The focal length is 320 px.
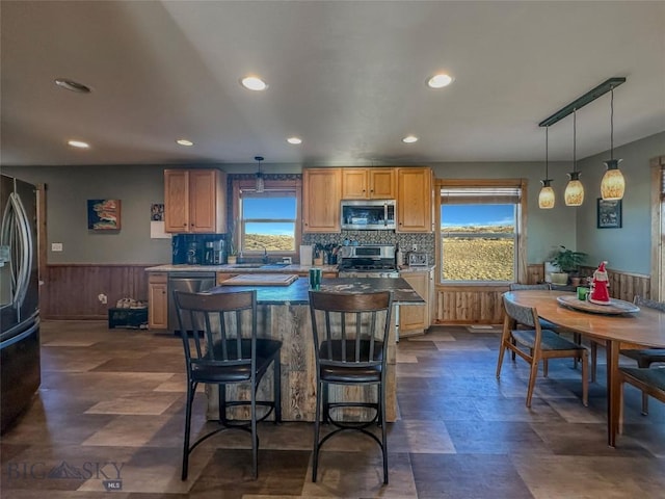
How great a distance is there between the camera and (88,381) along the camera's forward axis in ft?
9.71

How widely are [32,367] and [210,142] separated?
2.73m

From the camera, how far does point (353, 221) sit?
4562 mm

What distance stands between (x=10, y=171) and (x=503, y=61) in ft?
22.8

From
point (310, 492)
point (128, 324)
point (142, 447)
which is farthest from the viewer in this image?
point (128, 324)

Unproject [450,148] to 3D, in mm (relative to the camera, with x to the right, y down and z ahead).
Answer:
(1491, -1281, 4055)

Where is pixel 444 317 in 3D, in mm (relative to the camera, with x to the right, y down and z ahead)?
(1707, 1040, 4898)

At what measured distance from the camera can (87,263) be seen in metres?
5.09

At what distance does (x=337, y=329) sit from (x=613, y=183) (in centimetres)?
217

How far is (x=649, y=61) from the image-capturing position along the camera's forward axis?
2045mm

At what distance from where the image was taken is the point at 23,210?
2.45 meters

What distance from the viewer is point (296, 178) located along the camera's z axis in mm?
4934

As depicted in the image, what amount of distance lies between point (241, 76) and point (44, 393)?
306 cm

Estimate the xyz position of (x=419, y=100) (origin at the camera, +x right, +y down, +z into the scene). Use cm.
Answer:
(71, -121, 261)

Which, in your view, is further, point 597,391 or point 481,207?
point 481,207

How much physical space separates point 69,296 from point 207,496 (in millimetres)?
4930

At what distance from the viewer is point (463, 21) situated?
1668mm

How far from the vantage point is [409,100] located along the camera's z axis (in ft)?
8.57

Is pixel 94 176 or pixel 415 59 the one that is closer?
pixel 415 59

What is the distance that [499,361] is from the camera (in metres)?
3.03

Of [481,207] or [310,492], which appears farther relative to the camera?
[481,207]

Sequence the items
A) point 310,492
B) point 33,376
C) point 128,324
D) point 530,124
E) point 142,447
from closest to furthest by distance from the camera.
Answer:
point 310,492 < point 142,447 < point 33,376 < point 530,124 < point 128,324

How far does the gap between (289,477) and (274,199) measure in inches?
154
